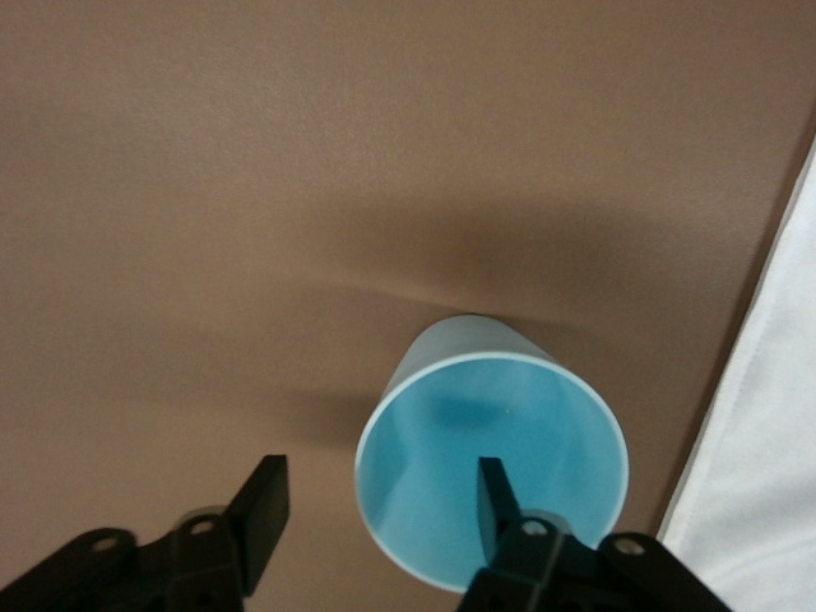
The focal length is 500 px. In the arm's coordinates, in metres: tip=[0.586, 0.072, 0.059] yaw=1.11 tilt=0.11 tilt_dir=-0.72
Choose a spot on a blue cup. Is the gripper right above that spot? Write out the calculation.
Blue cup: pixel (474, 392)
Going straight down, the gripper lands at: (380, 498)
Error right in the image ~ 0.037 m
Error up in the image ~ 0.015 m
Image right, in the arm's axes = (cos(yaw), sin(yaw)) = (cos(1.11), sin(1.11)) = (0.445, 0.896)
Image up, in the arm's axes = (-sin(yaw), cos(yaw)) = (-0.896, 0.445)
Move = error right * image right + error up * image up = 0.037 * (0.445, 0.896) + 0.015 * (-0.896, 0.445) = (0.003, 0.040) m
Target = tip + move = (0.586, 0.072) + (0.003, 0.040) = (0.589, 0.112) m
Distance to move = sqrt(0.003**2 + 0.040**2) = 0.040 m
Lined up (within 0.02 m)? 0.040 >= 0.02, so no
